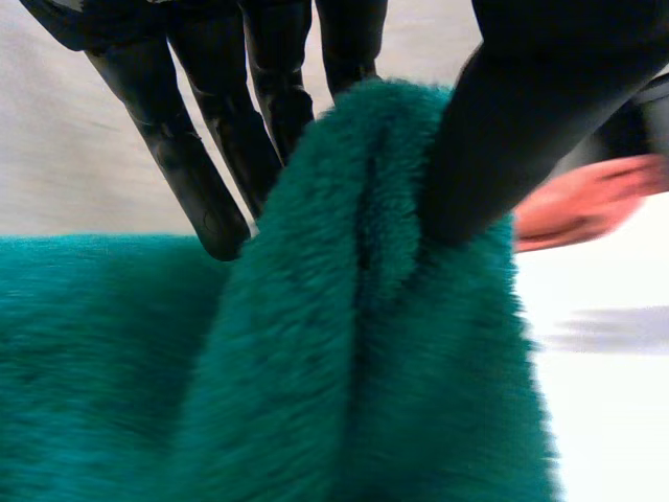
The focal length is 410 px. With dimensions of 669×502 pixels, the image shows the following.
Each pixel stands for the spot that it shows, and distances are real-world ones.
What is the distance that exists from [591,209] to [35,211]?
762mm

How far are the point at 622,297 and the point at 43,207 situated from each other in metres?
0.695

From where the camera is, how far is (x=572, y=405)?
11.48 inches

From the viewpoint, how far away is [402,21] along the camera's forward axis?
1014mm

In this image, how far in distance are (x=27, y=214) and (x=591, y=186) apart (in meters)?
0.779

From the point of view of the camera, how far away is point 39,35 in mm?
564

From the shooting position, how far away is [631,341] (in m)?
0.330

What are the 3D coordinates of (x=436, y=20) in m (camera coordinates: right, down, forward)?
(0.268, -0.622, 1.081)

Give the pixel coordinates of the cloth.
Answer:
(345, 366)

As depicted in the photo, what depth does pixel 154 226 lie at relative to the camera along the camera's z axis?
62.6 centimetres

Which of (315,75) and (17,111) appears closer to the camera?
(17,111)

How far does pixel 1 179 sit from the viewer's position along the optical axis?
0.523 metres

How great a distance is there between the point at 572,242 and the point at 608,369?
31.5 centimetres

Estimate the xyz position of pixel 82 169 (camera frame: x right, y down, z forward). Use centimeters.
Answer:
(-36.0, -12.0, 57.7)

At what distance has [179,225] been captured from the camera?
0.647 metres

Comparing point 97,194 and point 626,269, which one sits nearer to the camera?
point 626,269

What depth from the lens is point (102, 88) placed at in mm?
604

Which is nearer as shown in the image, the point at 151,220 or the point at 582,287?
the point at 582,287
